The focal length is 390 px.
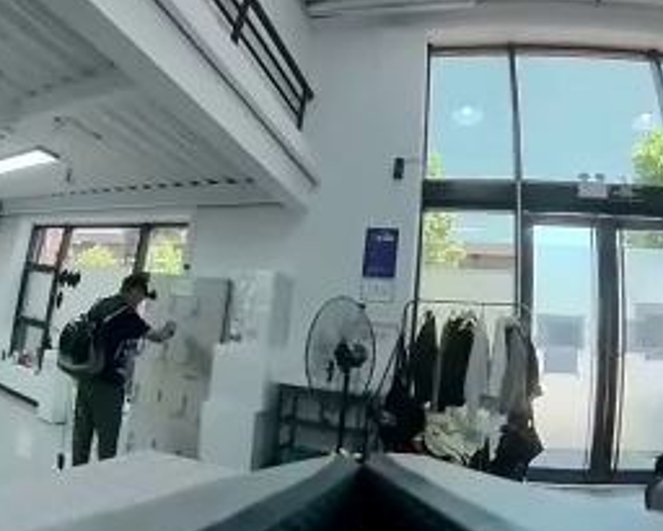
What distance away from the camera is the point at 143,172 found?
3854 millimetres

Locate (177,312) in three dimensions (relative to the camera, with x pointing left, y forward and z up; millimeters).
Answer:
(1388, 3385, -416)

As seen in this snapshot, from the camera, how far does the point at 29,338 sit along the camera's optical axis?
4936mm

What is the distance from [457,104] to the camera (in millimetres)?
3746

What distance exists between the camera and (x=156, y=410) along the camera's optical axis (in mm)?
3250

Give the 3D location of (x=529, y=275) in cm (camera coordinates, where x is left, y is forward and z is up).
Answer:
(-176.3, 320.3, -9.0)

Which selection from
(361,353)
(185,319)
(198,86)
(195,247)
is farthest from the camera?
(195,247)

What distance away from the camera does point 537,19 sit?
10.941ft

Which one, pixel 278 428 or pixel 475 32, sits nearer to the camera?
pixel 278 428

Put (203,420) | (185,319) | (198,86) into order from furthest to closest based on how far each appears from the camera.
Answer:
(185,319) → (203,420) → (198,86)

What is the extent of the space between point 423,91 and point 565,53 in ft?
5.630

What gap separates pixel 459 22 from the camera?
3623 mm

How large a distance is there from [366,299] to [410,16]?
10.371 ft

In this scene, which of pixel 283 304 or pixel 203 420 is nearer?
pixel 203 420

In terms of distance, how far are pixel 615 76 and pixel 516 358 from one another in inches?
128.92

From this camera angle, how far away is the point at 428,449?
267.3 centimetres

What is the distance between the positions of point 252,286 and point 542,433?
9.290ft

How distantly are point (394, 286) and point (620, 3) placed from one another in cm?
391.5

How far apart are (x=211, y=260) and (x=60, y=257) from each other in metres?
2.840

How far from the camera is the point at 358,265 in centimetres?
342.2

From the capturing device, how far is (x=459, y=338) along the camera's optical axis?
2786mm

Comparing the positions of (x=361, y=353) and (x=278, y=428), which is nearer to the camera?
(x=361, y=353)

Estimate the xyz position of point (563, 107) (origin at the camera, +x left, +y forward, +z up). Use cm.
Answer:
(-233.7, 340.5, 163.0)
